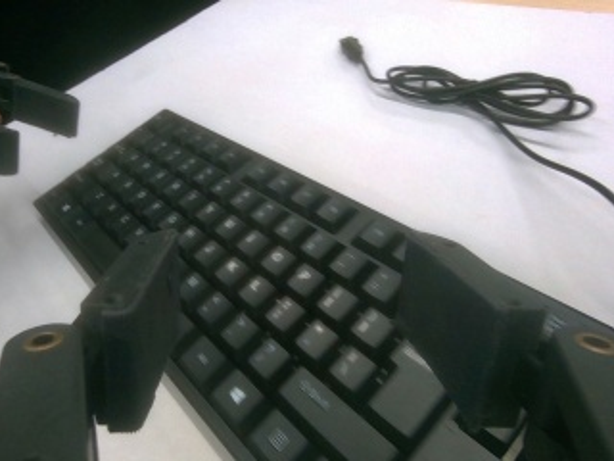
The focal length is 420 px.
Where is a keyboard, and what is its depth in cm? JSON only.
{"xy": [302, 377], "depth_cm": 16.5}
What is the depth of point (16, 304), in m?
0.261
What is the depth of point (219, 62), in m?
0.424
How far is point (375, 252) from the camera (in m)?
0.197
